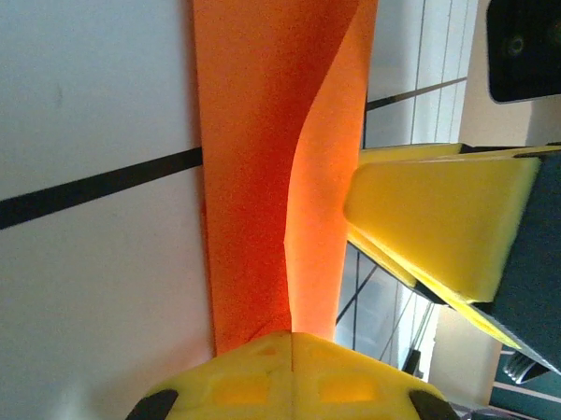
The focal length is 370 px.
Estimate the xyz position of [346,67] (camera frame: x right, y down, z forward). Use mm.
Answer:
(19, -42, 110)

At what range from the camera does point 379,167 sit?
91mm

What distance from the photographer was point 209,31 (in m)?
0.08

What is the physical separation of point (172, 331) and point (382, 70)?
0.16 meters

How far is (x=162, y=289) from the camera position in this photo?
0.260ft

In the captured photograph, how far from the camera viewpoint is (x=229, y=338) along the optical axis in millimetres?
102

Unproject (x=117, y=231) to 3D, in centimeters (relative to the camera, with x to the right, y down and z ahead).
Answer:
(-3.0, 0.4, 6.8)

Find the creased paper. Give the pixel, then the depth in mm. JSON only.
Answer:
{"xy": [256, 177], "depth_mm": 96}

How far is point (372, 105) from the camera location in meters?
0.18

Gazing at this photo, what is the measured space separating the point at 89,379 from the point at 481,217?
0.275 ft

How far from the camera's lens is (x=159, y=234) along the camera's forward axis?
0.251ft

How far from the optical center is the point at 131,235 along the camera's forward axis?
71mm

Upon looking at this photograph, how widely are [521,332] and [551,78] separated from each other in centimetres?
10.1

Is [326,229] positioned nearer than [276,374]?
No

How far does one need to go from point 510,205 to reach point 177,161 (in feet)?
0.23

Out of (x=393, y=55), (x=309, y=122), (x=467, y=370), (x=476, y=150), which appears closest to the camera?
(x=309, y=122)

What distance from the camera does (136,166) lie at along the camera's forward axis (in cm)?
6.9

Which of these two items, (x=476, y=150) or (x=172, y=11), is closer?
(x=172, y=11)
